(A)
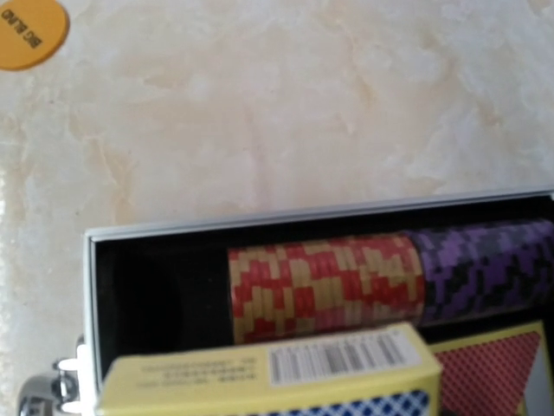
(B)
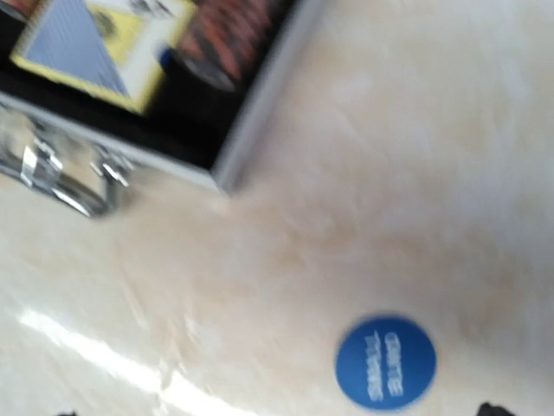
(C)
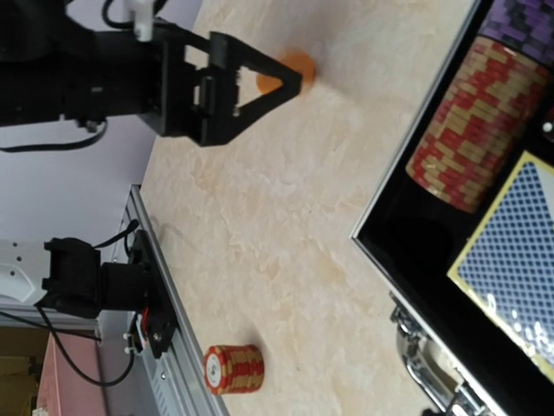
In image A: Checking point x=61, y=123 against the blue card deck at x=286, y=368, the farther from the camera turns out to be point x=61, y=123.
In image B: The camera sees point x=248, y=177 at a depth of 22.0 cm.
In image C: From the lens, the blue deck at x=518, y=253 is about 16.2 cm away.
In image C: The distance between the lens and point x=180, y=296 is 50.2 cm.
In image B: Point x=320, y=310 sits 20.8 cm from the camera.
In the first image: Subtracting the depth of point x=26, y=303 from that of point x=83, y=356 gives -2.9 cm.
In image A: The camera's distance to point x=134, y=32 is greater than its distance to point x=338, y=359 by 13.3 cm.
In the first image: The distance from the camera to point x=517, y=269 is 15.7 cm.
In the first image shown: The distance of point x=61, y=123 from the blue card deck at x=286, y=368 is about 17.0 cm.
